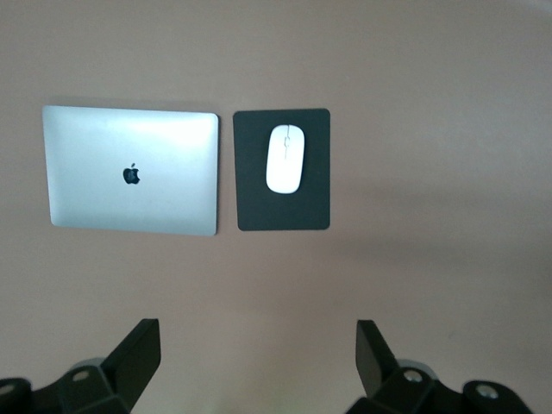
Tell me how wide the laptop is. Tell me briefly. Maybe 21.1 centimeters.
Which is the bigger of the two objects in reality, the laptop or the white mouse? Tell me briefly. Probably the laptop.
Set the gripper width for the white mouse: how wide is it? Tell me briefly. Looks like 6.1 centimeters.
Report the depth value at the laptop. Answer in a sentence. The laptop sits about 58.2 centimeters away.
